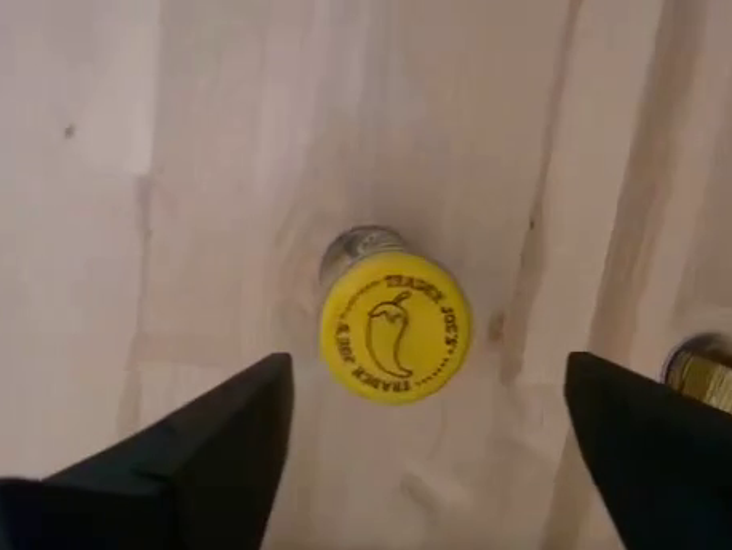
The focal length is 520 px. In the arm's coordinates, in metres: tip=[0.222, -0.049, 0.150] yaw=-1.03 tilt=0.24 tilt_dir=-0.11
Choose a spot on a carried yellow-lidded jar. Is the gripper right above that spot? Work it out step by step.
Carried yellow-lidded jar: at (397, 309)
Spot straight below the gripper: (389, 331)
Gap right in the image ~ 0.003 m
Gap up in the image ~ 0.007 m
Image right, in the arm's axes = (cos(yaw), sin(yaw)) = (cos(-1.03), sin(-1.03)) = (0.515, -0.857)
Image up, in the arm's axes = (-sin(yaw), cos(yaw)) = (0.857, 0.515)
Move = gap right * image right + gap up * image up = 0.003 * (0.515, -0.857) + 0.007 * (0.857, 0.515) = (0.008, 0.001) m
Target = tip + move = (0.222, -0.049) + (0.008, 0.001) = (0.230, -0.048) m
Length of the move = sqrt(0.008**2 + 0.001**2) = 0.008 m
Lined up (within 0.02 m)? 0.008 < 0.02, so yes
